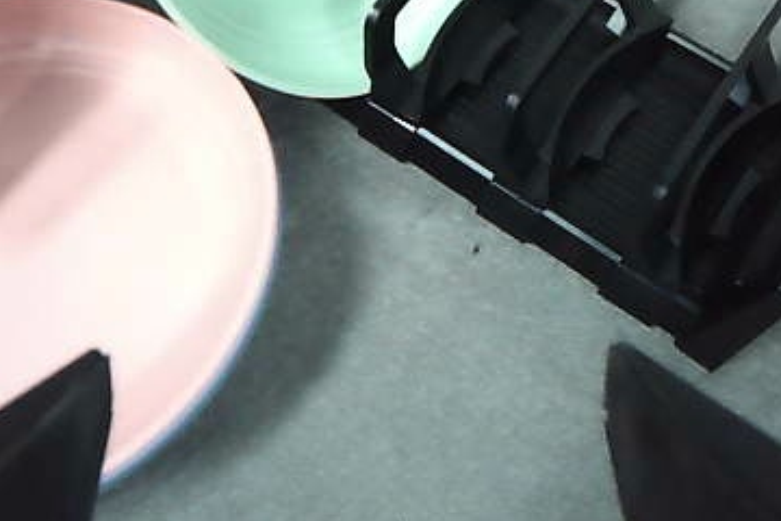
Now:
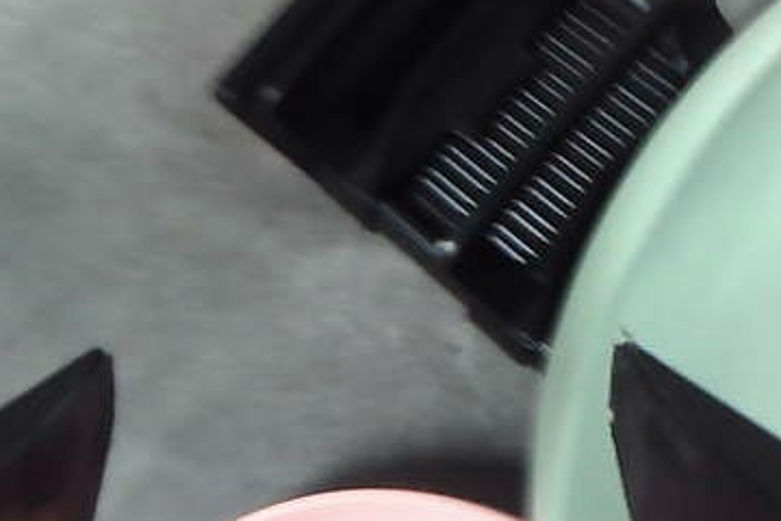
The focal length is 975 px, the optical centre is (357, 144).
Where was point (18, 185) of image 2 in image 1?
out of view
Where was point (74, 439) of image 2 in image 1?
on the gripper
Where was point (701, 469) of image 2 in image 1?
on the gripper
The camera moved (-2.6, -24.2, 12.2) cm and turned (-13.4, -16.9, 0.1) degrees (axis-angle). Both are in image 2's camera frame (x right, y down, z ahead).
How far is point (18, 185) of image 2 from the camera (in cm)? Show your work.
Same point in image 1: out of view, so can't triangulate
Estimated depth ≈ 35.8 cm
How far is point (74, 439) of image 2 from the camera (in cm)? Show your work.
Same point in image 1: it moves with the camera, so can't triangulate
Estimated depth ≈ 10.7 cm
